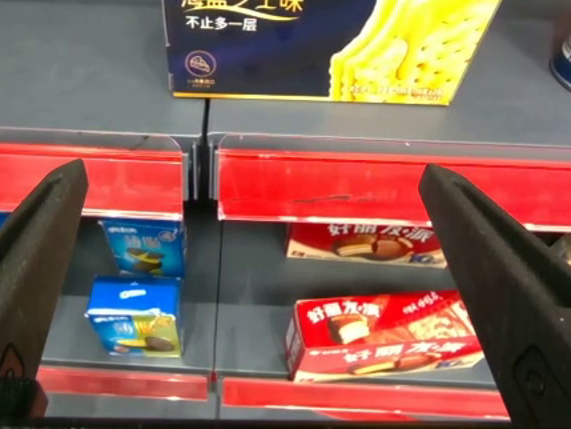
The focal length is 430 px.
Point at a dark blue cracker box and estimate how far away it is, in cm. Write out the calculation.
Location: (135, 303)
Edge pixels: (87, 317), (179, 317)
Size in the image = 179 - 87 = 92 px
Physical size: about 9.8 cm
Depth = focal length * physical size / size in the image = 430 * 9.8 / 92 = 45.8 cm
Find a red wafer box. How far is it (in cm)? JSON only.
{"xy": [365, 336], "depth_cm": 47.0}
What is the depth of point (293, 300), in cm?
59.6
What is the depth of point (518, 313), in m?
0.083
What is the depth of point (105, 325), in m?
0.480
